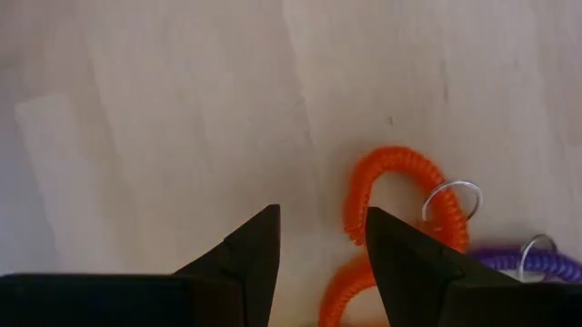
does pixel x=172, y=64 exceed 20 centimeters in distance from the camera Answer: no
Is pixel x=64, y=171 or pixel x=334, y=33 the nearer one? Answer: pixel x=334, y=33
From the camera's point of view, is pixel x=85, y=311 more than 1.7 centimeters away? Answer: yes
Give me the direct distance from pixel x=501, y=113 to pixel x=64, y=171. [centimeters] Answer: 20.9
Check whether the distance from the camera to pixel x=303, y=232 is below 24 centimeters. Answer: yes
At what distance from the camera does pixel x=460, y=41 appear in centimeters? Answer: 12.1
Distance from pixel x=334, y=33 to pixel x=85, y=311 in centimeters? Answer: 12.7
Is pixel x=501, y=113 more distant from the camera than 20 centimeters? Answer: no
